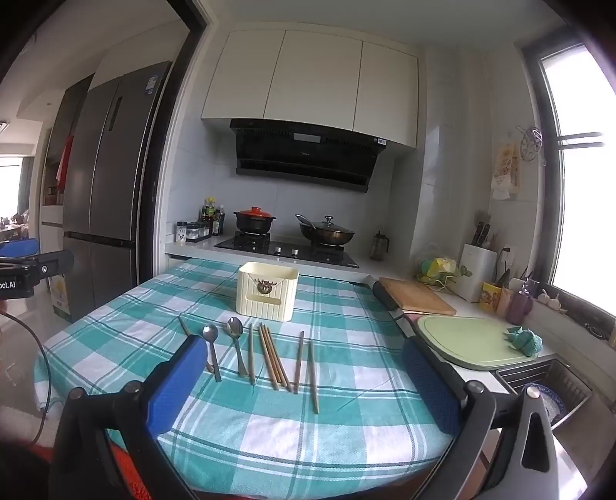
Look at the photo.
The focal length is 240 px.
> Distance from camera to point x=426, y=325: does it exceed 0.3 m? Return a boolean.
true
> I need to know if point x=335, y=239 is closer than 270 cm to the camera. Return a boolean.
true
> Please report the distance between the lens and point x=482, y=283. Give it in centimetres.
83.0 cm
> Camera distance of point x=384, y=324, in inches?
27.6 in
